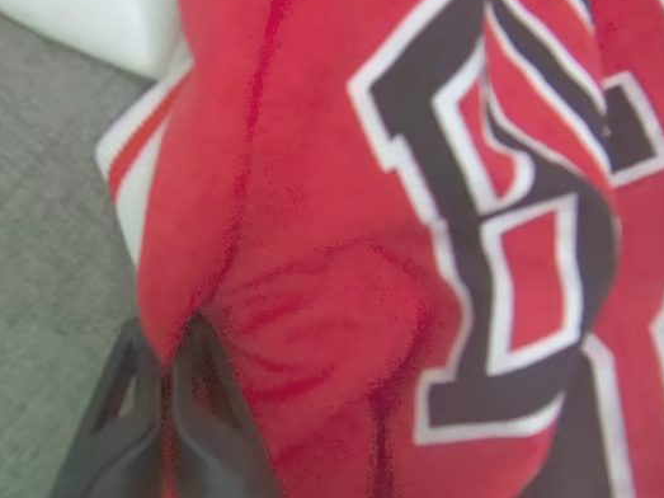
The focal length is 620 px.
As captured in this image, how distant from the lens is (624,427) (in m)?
0.095

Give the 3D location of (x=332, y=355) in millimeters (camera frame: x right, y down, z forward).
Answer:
(0, 15, 89)

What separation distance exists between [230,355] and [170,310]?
0.012m

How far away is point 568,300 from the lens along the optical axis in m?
0.086

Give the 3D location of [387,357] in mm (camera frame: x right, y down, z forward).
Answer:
(7, 15, 90)

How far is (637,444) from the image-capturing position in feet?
0.308

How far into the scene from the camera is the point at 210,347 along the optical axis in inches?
3.29

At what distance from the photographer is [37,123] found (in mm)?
94

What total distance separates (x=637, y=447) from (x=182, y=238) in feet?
0.227

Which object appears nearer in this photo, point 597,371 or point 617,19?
point 597,371

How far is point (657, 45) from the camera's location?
0.119 meters

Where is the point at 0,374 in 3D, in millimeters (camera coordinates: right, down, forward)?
(-51, 19, 88)

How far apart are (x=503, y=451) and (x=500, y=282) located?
0.023 metres

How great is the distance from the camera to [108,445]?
71mm

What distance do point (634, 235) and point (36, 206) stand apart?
0.094m

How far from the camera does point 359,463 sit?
0.091m

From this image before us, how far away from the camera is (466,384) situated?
0.290 feet

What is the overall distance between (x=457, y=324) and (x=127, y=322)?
47 mm

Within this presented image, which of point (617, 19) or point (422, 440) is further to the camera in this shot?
point (617, 19)

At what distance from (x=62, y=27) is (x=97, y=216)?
0.101ft
